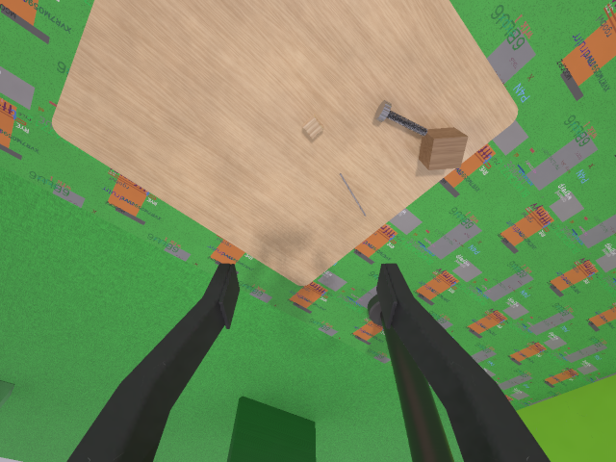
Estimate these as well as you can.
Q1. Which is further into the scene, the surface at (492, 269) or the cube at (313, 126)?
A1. the surface at (492, 269)

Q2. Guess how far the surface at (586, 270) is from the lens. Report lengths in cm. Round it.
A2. 52 cm

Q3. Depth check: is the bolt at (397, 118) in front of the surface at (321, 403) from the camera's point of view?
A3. yes

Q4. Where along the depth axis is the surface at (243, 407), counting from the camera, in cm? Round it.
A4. 199 cm

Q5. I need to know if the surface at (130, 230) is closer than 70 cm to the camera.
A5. yes

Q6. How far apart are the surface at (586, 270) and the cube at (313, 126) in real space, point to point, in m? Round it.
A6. 0.57 m

